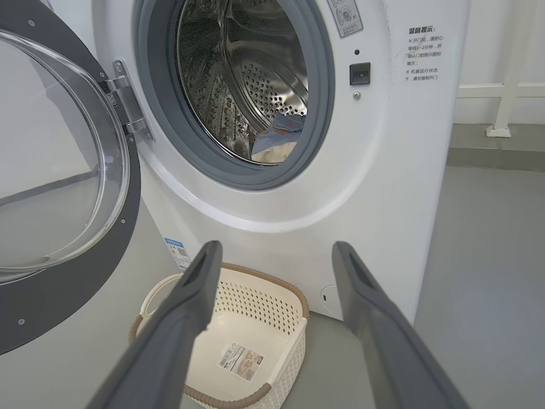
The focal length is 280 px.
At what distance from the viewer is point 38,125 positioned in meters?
0.370

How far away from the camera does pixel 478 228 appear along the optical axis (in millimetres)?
717

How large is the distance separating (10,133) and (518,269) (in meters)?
0.936

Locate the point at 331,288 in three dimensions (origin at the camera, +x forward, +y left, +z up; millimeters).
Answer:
(485, -103, -145)

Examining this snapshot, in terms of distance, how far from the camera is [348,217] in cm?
38.5

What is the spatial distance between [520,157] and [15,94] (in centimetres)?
126.1

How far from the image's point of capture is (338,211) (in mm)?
388

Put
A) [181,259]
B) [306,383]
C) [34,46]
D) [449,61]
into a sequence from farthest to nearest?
[181,259], [306,383], [34,46], [449,61]

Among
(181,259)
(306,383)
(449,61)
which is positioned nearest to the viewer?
(449,61)

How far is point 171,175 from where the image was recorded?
545 mm

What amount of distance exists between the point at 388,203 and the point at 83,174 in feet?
1.467

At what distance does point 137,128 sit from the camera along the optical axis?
1.607ft

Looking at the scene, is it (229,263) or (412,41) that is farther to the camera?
(229,263)

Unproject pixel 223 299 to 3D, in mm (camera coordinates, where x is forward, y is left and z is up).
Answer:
(601, 105, -206)

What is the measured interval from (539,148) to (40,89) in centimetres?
127.1

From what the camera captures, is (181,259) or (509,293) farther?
(181,259)

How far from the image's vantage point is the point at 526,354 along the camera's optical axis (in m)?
0.445

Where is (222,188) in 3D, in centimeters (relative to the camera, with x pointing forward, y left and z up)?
(50.7, 9.1, 3.0)

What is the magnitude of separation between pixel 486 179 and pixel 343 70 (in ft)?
2.787

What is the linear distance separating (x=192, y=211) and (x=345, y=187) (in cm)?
31.6

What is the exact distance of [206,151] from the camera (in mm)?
510

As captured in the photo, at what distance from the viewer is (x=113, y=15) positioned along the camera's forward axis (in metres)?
0.398
